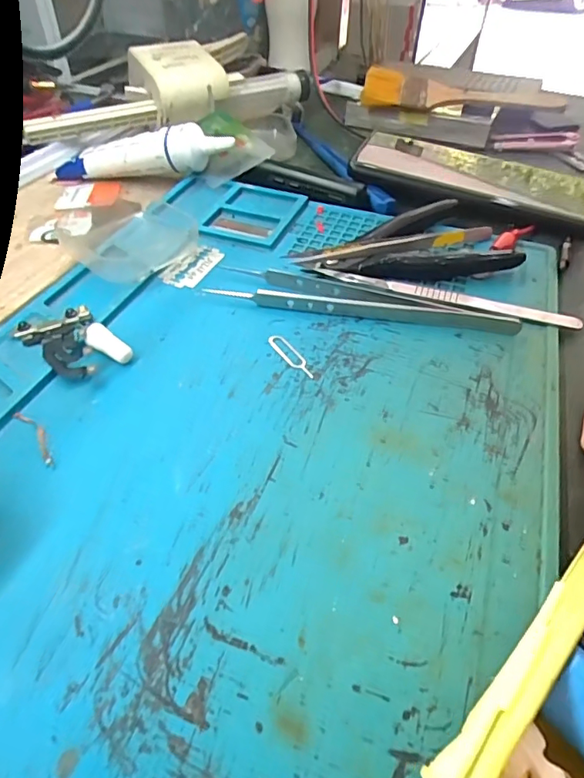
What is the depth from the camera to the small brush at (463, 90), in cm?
43.5
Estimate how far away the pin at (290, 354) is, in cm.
23.5
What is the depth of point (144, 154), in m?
0.34
